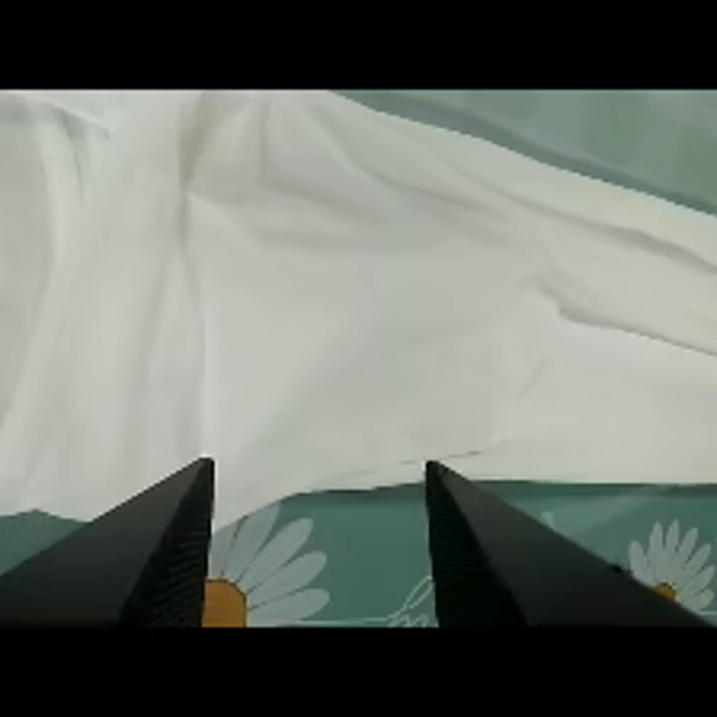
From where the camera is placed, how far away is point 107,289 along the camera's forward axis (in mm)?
285

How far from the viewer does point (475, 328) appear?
1.241ft

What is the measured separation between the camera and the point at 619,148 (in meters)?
0.414

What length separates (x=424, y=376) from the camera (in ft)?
1.202

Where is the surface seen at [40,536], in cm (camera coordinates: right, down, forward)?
(-10.9, 6.1, 28.5)

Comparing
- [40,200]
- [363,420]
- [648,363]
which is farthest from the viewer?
[648,363]

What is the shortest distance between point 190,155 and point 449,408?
6.76 inches

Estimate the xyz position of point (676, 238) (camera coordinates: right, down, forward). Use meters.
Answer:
(0.200, -0.077, 0.448)

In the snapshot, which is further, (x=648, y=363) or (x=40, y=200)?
(x=648, y=363)

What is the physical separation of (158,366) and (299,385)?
63 mm

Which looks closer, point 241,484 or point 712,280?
point 241,484

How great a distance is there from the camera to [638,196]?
426mm

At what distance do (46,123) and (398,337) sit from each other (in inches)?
6.79

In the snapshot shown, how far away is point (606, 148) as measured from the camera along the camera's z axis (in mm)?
409

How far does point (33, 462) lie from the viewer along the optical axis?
0.280 meters

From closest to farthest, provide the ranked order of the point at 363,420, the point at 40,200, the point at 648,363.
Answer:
the point at 40,200 < the point at 363,420 < the point at 648,363

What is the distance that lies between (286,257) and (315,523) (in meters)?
0.119

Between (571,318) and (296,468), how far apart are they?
17.7 cm

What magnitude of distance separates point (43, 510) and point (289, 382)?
0.361ft

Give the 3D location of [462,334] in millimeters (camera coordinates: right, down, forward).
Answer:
(63, -18, 375)

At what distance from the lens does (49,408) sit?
0.280 m

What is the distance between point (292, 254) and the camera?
1.057 ft
